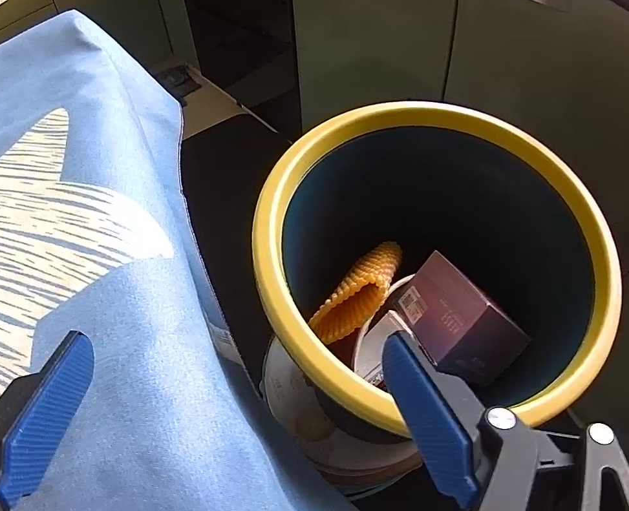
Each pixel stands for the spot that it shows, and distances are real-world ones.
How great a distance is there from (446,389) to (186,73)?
168.1 cm

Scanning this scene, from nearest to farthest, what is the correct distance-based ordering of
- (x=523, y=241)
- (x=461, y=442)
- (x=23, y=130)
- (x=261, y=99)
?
1. (x=461, y=442)
2. (x=23, y=130)
3. (x=523, y=241)
4. (x=261, y=99)

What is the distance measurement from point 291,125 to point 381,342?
88.7 cm

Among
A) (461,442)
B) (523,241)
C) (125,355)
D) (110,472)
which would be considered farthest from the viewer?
(523,241)

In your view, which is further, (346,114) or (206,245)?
(206,245)

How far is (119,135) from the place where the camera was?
204 millimetres

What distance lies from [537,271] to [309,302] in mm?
179

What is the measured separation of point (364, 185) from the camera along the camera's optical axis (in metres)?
0.296

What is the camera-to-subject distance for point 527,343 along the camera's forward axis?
26.3 cm

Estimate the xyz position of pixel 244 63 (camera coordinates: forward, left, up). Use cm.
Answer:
(105.8, 18.8, 56.3)

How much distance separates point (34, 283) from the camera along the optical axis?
0.138 m

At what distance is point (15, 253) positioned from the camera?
147mm

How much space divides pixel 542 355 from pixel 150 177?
0.892 ft

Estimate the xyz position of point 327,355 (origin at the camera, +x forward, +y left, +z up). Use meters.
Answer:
(0.173, -0.007, -0.044)

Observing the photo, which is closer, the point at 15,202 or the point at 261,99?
the point at 15,202

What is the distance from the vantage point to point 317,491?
0.601 ft

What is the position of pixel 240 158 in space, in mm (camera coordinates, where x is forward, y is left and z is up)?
(1156, 219, 292)

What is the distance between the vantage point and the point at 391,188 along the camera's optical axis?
1.008 ft

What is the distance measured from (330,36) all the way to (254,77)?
42.1 cm

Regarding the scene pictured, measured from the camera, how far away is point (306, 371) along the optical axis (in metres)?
0.172

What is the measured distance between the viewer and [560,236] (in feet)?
0.808

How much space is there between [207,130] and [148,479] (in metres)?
1.277

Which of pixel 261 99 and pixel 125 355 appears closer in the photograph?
pixel 125 355
